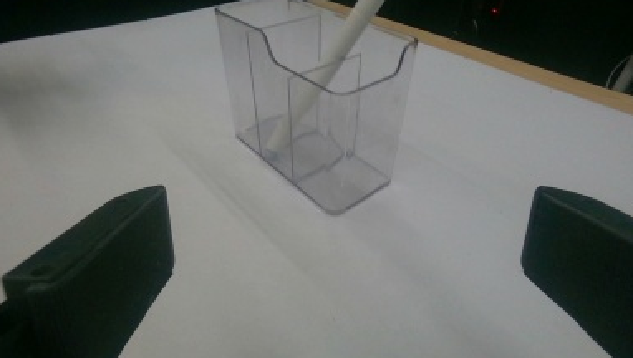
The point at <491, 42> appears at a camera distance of 1.99 meters.
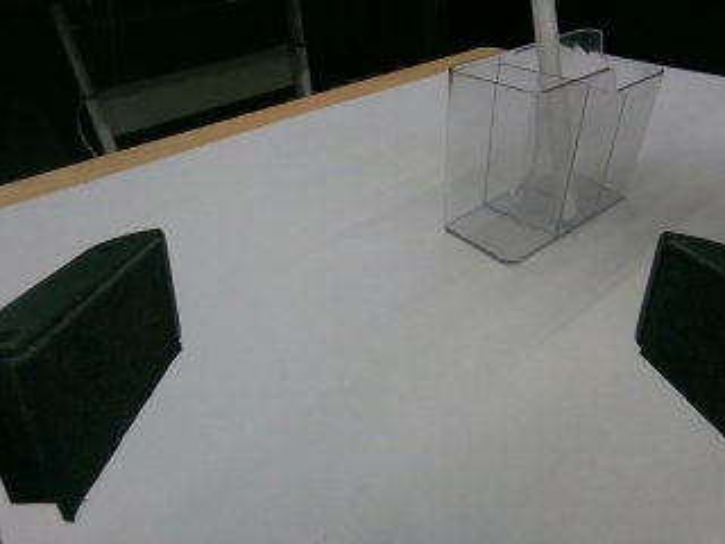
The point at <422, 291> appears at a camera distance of 0.28 meters.
